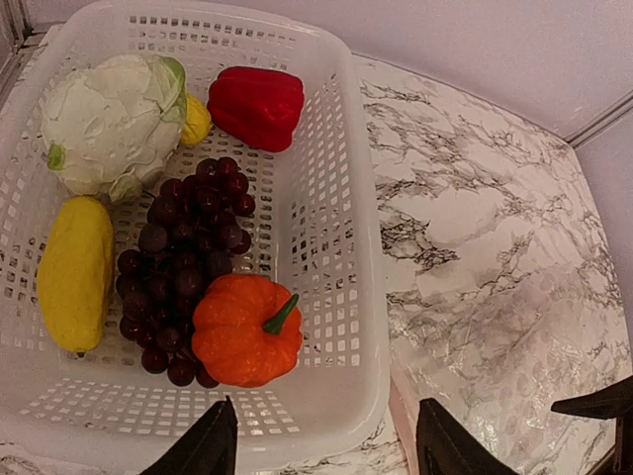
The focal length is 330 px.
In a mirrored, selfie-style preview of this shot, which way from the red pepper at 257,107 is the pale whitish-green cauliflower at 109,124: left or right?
Right.
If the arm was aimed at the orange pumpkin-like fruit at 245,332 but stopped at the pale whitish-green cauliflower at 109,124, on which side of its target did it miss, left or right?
Left.
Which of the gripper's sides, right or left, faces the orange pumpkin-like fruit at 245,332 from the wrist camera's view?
Left.
